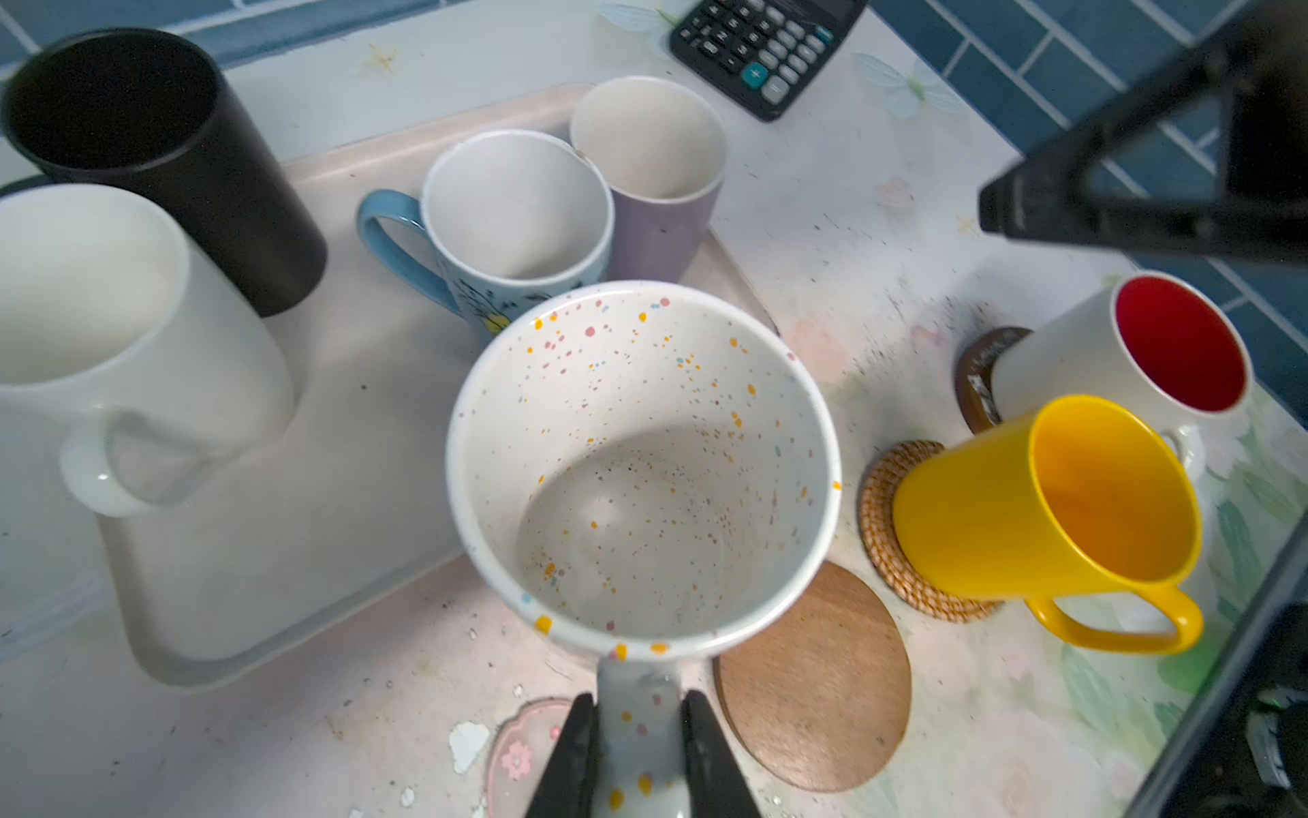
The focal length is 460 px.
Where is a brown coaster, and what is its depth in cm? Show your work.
Pixel: (815, 686)
Opposite edges: (752, 755), (896, 628)
Size in the image = √((896 - 752)² + (755 - 628)²) = 192 px
Actual size ≈ 10.4 cm
Distance = focal length × actual size / size in the image = 460 × 10.4 / 192 = 24.9 cm
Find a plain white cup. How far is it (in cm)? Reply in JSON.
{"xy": [138, 350], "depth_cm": 15.7}
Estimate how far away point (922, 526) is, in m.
0.258
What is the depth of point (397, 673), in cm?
22.9
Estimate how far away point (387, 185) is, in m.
0.309
